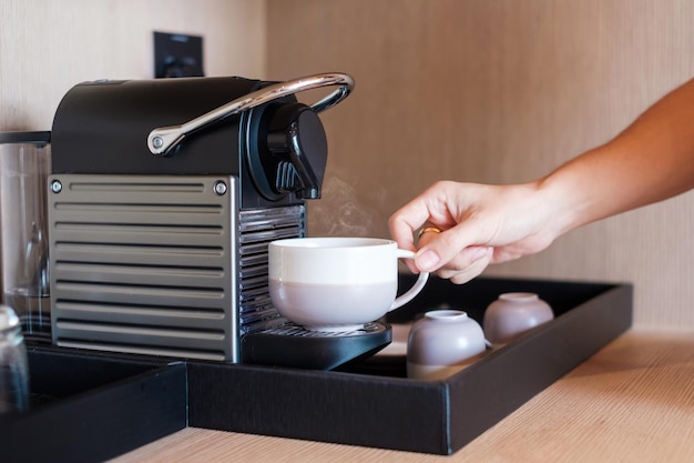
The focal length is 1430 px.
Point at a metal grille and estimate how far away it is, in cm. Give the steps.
Location: (144, 265)
Edges: (49, 212), (237, 321)
Size in the image = √((237 − 49)² + (321 − 212)²) = 217 px
Actual size ≈ 18.0 cm
Distance = focal length × actual size ÷ size in the image = 1430 × 18.0 ÷ 217 = 118.6 cm
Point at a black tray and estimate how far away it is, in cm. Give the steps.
Location: (405, 400)
Edges: (192, 423), (631, 320)
Size in the image = √((631 − 192)² + (423 − 320)²) = 451 px
Actual size ≈ 34.7 cm
Distance = focal length × actual size ÷ size in the image = 1430 × 34.7 ÷ 451 = 110.0 cm
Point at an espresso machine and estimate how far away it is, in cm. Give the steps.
Location: (187, 217)
Edges: (161, 80), (214, 360)
Size in the image = √((214 − 161)² + (360 − 80)²) = 285 px
Actual size ≈ 23.3 cm
Distance = focal length × actual size ÷ size in the image = 1430 × 23.3 ÷ 285 = 116.9 cm
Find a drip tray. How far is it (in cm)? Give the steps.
Location: (313, 345)
Edges: (241, 350), (389, 341)
Size in the image = √((389 − 241)² + (350 − 341)²) = 148 px
Actual size ≈ 11.7 cm
Distance = focal length × actual size ÷ size in the image = 1430 × 11.7 ÷ 148 = 113.0 cm
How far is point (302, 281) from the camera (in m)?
1.119
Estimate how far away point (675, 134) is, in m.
1.322
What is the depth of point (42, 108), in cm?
140.6
